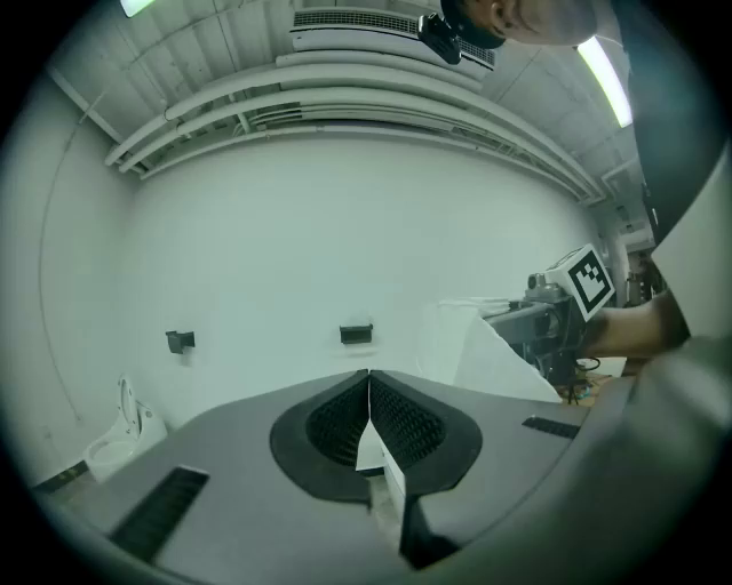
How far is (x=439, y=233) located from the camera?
1132 millimetres

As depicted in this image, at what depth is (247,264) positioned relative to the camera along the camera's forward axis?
0.945 metres

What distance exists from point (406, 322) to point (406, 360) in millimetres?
234

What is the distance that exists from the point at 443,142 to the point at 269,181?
1.574 metres

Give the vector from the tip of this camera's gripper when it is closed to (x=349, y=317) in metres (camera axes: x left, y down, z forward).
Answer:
(0.111, 0.099, 0.879)

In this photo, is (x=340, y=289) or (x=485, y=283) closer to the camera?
(x=340, y=289)

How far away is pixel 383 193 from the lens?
1.116 meters

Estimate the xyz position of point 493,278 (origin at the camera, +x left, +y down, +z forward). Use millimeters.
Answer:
(-971, -98, 1157)

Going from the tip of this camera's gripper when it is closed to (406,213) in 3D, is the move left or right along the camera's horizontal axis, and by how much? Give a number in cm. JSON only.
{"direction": "right", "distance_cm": 26.3}

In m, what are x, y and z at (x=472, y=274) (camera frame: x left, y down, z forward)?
(-0.763, -0.116, 1.132)

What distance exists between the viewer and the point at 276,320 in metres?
0.936

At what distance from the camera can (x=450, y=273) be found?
43.54 inches

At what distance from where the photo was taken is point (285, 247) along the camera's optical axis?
989 mm

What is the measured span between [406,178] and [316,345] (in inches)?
52.19

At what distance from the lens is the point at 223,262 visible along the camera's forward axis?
0.923 m

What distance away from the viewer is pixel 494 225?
4.014 ft

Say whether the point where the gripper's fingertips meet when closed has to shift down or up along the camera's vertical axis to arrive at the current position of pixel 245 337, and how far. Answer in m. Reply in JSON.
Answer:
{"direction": "down", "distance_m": 0.230}

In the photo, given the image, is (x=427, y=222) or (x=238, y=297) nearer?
(x=238, y=297)

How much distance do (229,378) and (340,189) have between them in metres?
1.450

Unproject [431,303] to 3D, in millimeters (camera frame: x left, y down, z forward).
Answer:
(-413, 80, 1065)

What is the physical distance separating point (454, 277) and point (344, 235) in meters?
0.781

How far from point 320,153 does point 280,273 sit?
976 millimetres

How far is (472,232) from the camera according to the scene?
1.178 metres

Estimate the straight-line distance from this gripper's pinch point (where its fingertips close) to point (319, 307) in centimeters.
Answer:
91.1

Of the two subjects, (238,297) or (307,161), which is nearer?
(238,297)
